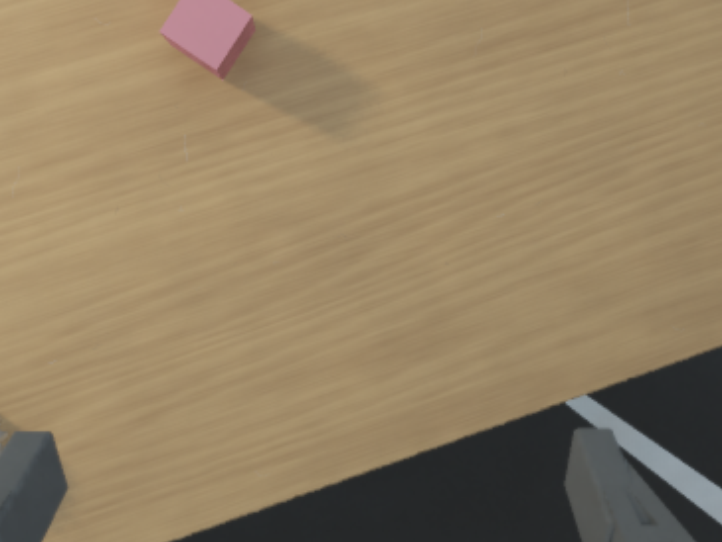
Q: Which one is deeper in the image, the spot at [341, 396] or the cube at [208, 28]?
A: The spot at [341, 396]
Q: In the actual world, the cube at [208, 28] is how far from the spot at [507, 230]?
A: 8.0 in
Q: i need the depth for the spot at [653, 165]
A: 16.9 in
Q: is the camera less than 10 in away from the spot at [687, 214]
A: Nope
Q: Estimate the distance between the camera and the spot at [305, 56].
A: 15.9 in
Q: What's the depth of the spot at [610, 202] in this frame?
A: 16.9 in
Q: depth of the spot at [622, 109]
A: 16.7 in
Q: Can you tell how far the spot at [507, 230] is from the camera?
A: 16.7 in
